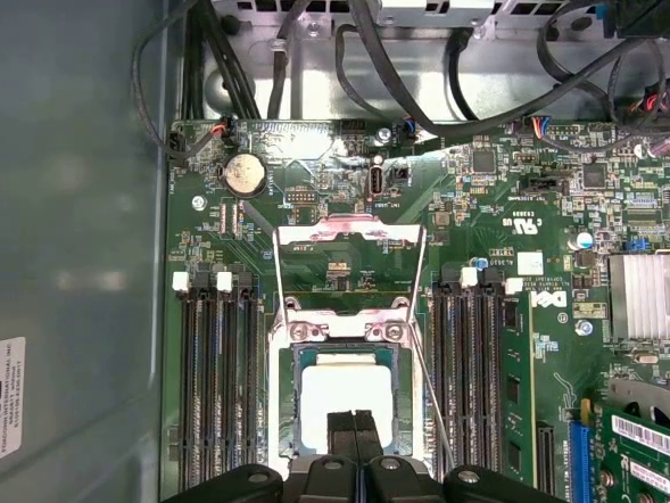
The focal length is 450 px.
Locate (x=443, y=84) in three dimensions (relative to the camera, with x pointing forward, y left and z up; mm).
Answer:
(251, -60, 93)

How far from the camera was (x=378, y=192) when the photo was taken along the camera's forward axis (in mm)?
219

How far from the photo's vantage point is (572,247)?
0.759 feet

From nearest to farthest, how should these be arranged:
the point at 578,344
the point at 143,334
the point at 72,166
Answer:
the point at 72,166 → the point at 143,334 → the point at 578,344

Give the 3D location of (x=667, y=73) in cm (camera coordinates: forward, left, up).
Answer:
(24.9, -18.3, 9.8)

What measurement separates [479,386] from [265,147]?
16.0 cm

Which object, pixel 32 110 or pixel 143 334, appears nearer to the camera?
pixel 32 110

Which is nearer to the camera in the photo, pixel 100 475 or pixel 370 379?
pixel 100 475

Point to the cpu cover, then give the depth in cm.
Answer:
[349, 224], 17.6 cm

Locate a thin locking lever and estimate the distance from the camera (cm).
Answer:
(440, 423), 22.0 cm

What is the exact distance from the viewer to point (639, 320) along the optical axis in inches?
8.73

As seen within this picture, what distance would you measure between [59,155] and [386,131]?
0.151 m

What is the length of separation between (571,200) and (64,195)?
0.752ft

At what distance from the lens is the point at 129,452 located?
19.0 cm

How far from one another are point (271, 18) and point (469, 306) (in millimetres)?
188

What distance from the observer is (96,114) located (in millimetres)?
162

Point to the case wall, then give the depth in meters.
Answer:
(68,200), 0.144 meters

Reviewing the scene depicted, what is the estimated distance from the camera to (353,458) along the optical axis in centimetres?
12.1

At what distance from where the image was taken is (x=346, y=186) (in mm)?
232

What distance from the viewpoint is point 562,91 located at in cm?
22.3
